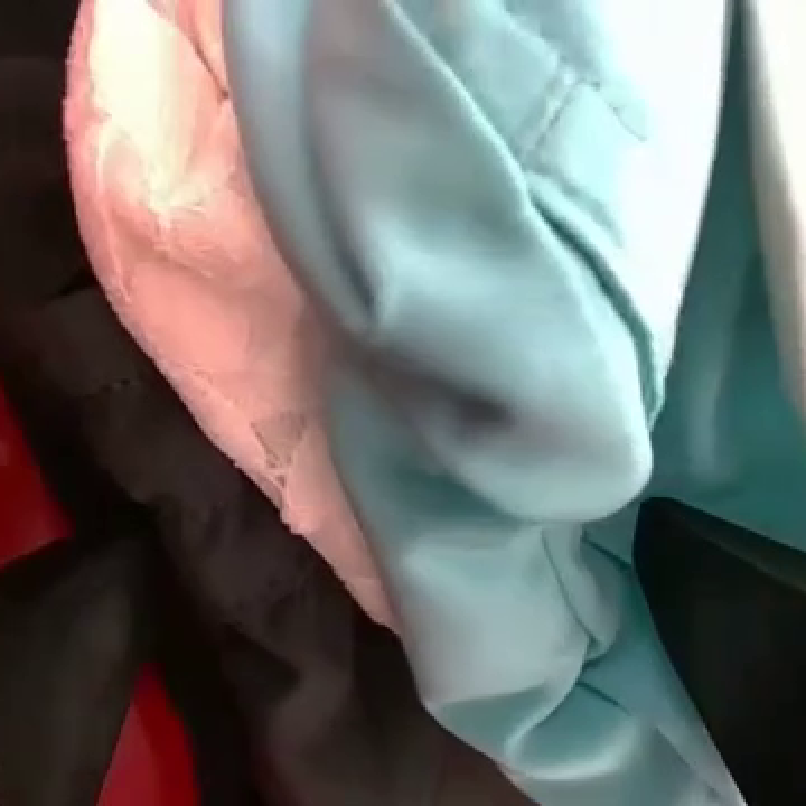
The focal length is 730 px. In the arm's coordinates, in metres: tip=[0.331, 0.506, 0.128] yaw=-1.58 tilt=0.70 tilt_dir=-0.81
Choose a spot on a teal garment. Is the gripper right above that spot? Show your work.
Teal garment: at (554, 605)
Going straight down, the gripper lands at: (400, 537)
Gap right in the picture ~ 0.003 m
Gap up in the picture ~ -0.008 m
Picture right, in the arm's axes = (cos(yaw), sin(yaw)) = (cos(-1.58), sin(-1.58)) = (-0.009, -1.000)
Picture up, in the arm's axes = (-sin(yaw), cos(yaw)) = (1.000, -0.009)
Move = gap right * picture right + gap up * picture up = 0.003 * (-0.009, -1.000) + (-0.008) * (1.000, -0.009) = (-0.008, -0.003) m
Target = tip + move = (0.331, 0.506) + (-0.008, -0.003) = (0.323, 0.503) m
Length of the move = sqrt((-0.008)**2 + (-0.003)**2) = 0.009 m
Lined up (within 0.02 m)? 0.009 < 0.02, so yes
